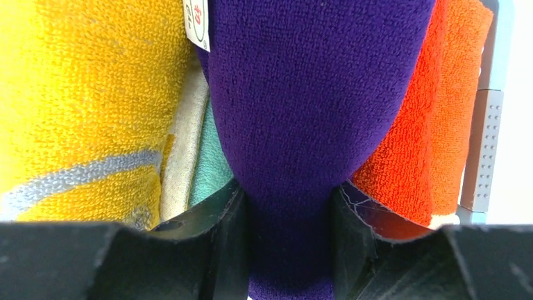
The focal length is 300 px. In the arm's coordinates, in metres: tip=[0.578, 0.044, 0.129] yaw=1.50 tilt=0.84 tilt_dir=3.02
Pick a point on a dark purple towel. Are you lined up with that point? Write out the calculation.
Dark purple towel: at (312, 105)
Going straight down, the gripper lands at: (289, 168)
Gap right in the picture ≈ 0.005 m
Gap up in the picture ≈ 0.028 m
Picture right, in the arm's axes = (cos(yaw), sin(yaw)) = (cos(1.50), sin(1.50)) = (0.071, 0.997)
Picture up, in the arm's axes = (-sin(yaw), cos(yaw)) = (-0.997, 0.071)
Move = gap right × picture right + gap up × picture up = 0.005 × (0.071, 0.997) + 0.028 × (-0.997, 0.071) = (-0.028, 0.007) m
Target = tip + move = (0.578, 0.044) + (-0.028, 0.007) = (0.550, 0.051) m
Length of the move = √((-0.028)² + 0.007²) = 0.029 m
Lined up (within 0.02 m)? 0.029 ≥ 0.02, so no
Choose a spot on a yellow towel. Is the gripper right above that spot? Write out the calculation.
Yellow towel: at (76, 71)
Going straight down, the gripper lands at: (289, 168)
Gap right in the picture ≈ -0.064 m
Gap up in the picture ≈ 0.038 m
Picture right, in the arm's axes = (cos(yaw), sin(yaw)) = (cos(1.50), sin(1.50)) = (0.071, 0.997)
Picture up, in the arm's axes = (-sin(yaw), cos(yaw)) = (-0.997, 0.071)
Move = gap right × picture right + gap up × picture up = -0.064 × (0.071, 0.997) + 0.038 × (-0.997, 0.071) = (-0.042, -0.061) m
Target = tip + move = (0.578, 0.044) + (-0.042, -0.061) = (0.536, -0.017) m
Length of the move = √((-0.042)² + (-0.061)²) = 0.074 m
Lined up (within 0.02 m)? 0.074 ≥ 0.02, so no
